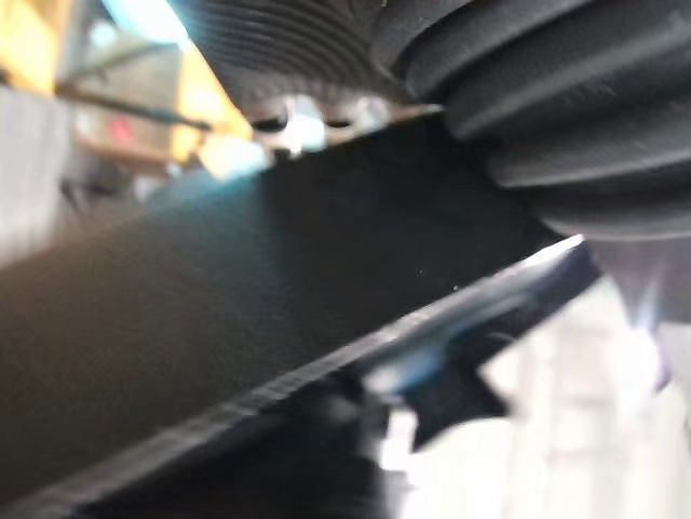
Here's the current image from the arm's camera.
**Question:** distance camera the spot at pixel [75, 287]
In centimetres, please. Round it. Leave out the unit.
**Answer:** 8

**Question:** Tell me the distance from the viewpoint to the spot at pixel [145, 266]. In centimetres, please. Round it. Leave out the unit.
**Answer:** 7

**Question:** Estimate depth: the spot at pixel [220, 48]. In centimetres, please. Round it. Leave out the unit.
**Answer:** 7

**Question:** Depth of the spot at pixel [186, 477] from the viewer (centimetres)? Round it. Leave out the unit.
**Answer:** 10

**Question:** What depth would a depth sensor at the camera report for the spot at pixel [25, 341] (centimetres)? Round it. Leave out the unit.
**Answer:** 7

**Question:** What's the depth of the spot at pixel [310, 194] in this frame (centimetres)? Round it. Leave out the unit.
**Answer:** 9

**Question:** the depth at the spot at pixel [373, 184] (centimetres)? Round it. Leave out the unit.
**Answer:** 9

